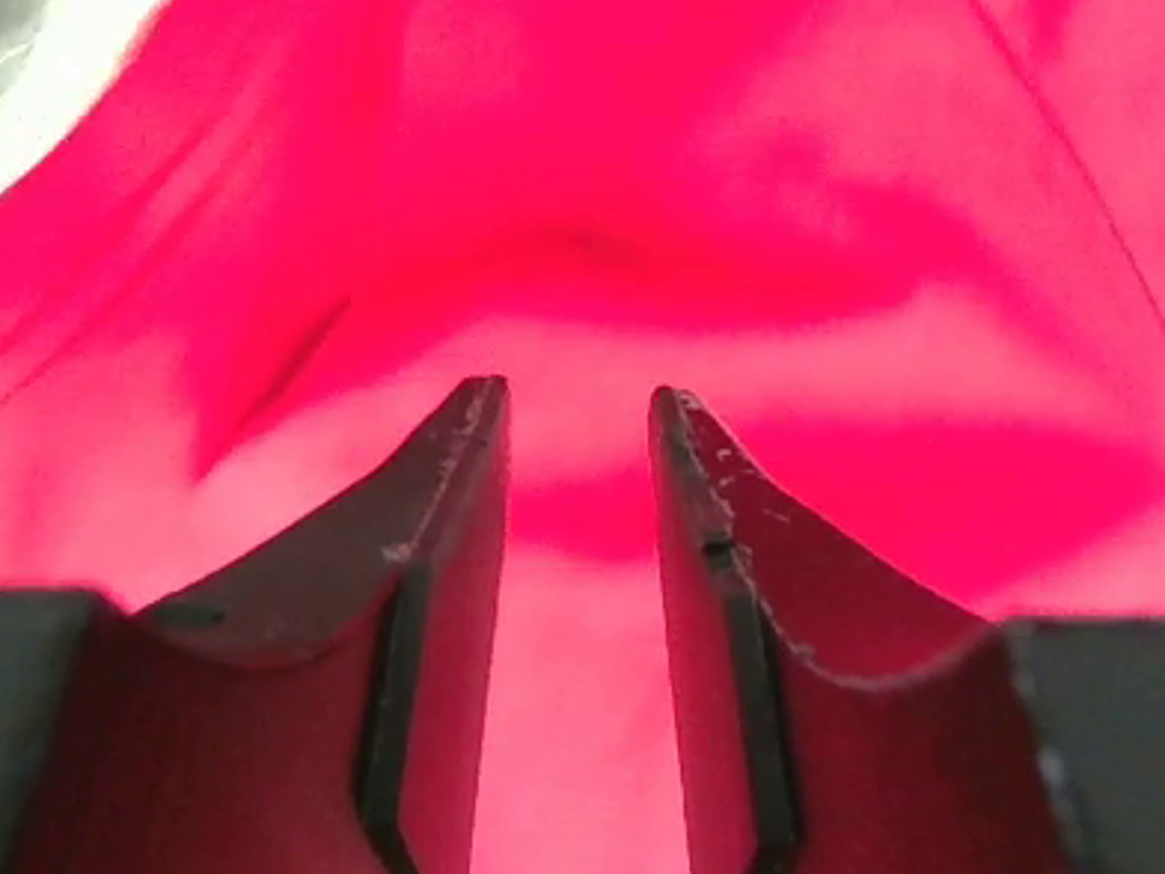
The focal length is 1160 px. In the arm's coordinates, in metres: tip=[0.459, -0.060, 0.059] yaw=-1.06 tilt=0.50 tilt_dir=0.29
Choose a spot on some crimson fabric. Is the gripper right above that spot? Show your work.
Crimson fabric: at (922, 4)
Where the gripper would land: (547, 284)
Gap right in the picture ≈ 0.060 m
Gap up in the picture ≈ 0.046 m
Picture right, in the arm's axes = (cos(yaw), sin(yaw)) = (cos(-1.06), sin(-1.06)) = (0.489, -0.872)
Picture up, in the arm's axes = (-sin(yaw), cos(yaw)) = (0.872, 0.489)
Move = gap right * picture right + gap up * picture up = 0.060 * (0.489, -0.872) + 0.046 * (0.872, 0.489) = (0.069, -0.030) m
Goal = tip + move = (0.459, -0.060) + (0.069, -0.030) = (0.528, -0.090) m
Distance to move = sqrt(0.069^2 + (-0.030)^2) = 0.075 m
Lined up (within 0.02 m)? 0.075 >= 0.02, so no
